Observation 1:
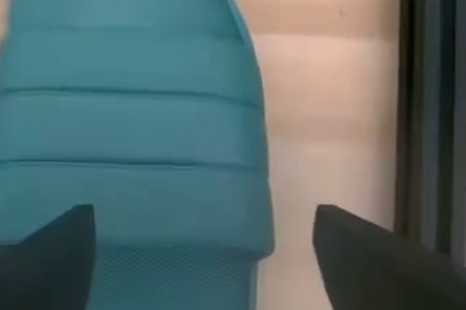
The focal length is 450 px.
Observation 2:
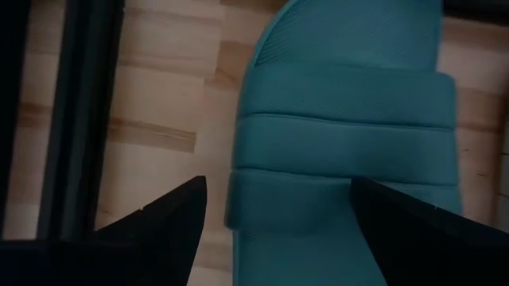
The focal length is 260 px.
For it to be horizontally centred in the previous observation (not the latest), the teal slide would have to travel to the right.
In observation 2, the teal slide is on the right.
